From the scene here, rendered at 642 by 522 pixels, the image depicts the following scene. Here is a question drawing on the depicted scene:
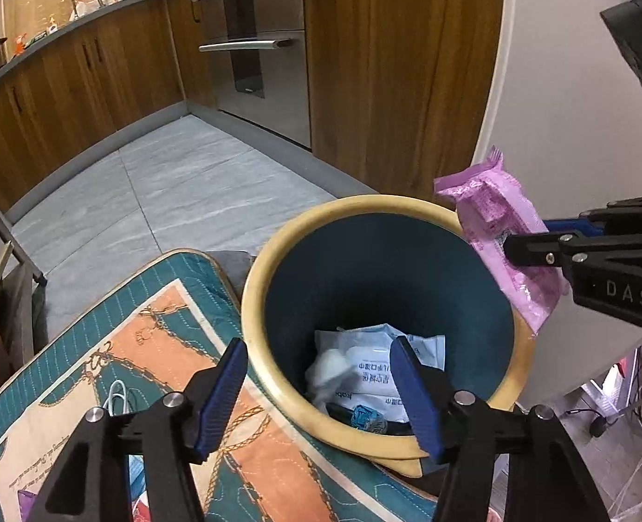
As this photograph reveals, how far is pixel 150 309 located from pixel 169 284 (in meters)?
0.032

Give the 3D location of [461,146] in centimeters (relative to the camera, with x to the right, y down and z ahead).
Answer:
(21.2, -17.5, 37.1)

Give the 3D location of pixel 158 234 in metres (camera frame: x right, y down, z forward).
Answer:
(-0.427, -0.075, 0.669)

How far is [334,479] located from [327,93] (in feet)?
2.030

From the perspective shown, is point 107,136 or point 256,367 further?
point 107,136

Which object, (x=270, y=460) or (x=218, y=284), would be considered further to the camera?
(x=218, y=284)

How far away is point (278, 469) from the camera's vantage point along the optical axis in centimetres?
16.0

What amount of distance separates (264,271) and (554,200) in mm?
290

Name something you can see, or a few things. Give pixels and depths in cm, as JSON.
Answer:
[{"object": "patterned cushion", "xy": [274, 471], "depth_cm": 15.9}, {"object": "pale packets", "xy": [376, 368], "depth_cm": 34.8}, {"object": "yellow-rimmed bin", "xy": [269, 266], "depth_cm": 24.8}]

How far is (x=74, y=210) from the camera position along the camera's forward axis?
804 millimetres

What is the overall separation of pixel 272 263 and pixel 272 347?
0.074 metres

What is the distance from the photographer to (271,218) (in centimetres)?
68.3

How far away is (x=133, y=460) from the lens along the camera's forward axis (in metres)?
0.148

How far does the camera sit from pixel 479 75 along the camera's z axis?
0.921ft

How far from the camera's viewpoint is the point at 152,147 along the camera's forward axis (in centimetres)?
106.2

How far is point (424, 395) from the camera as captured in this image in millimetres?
77

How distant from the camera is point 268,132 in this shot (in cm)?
80.5
